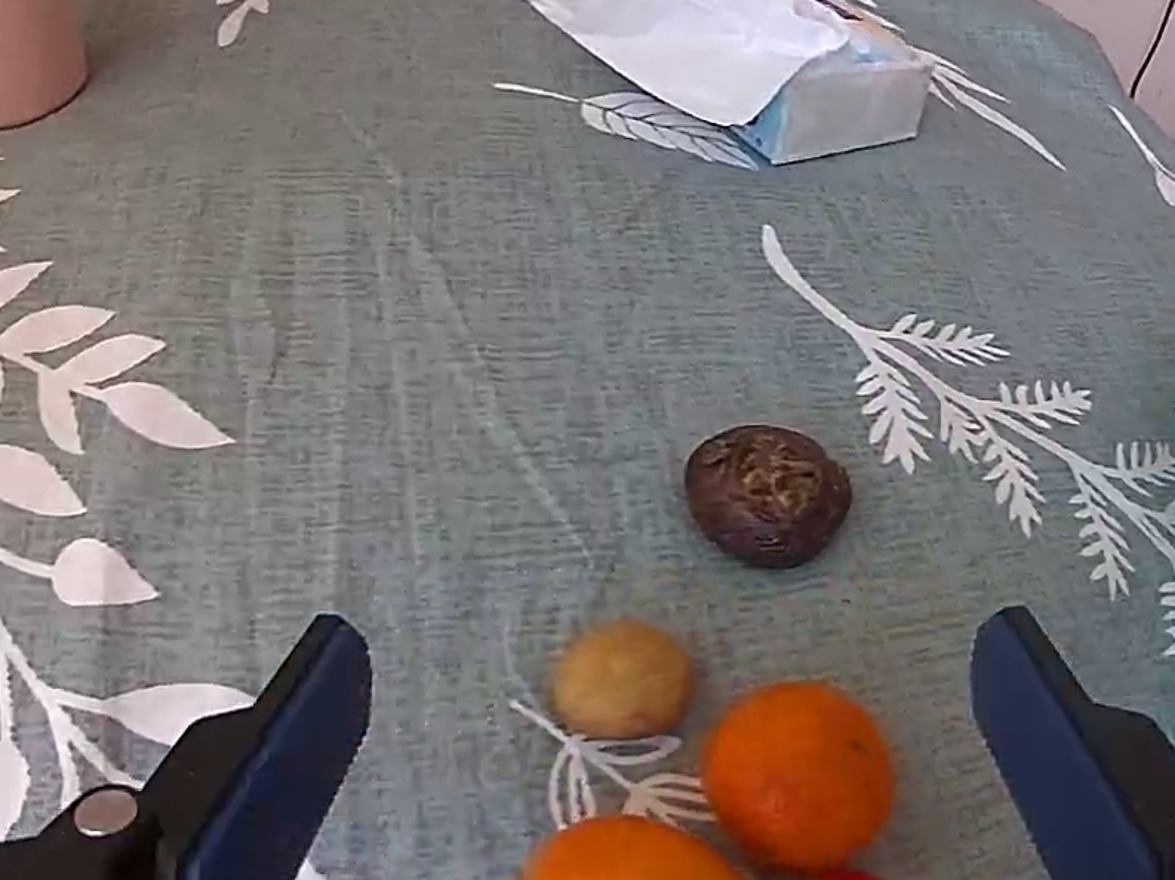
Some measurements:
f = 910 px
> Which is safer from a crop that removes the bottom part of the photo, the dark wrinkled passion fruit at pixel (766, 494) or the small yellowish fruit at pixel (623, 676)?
the dark wrinkled passion fruit
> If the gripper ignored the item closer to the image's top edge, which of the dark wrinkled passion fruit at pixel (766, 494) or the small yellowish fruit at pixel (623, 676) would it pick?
the small yellowish fruit
